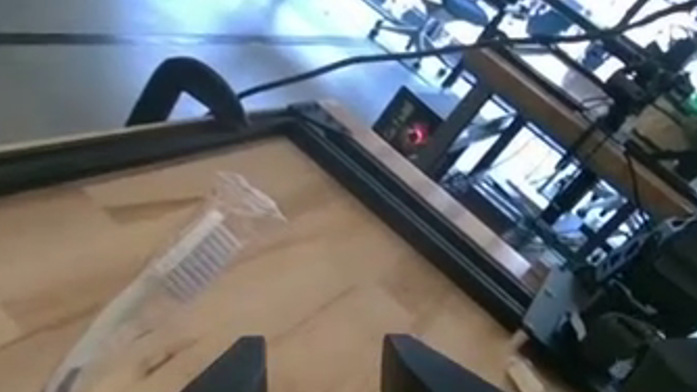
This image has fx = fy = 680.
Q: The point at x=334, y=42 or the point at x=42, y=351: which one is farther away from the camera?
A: The point at x=334, y=42
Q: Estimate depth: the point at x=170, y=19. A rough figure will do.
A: Approx. 3.2 m
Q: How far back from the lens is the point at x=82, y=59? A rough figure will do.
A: Approx. 2.5 m
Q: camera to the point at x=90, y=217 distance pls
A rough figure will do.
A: Approx. 0.4 m
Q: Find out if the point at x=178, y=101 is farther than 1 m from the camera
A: No
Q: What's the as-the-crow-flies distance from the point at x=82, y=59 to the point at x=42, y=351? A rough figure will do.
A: Approx. 2.4 m
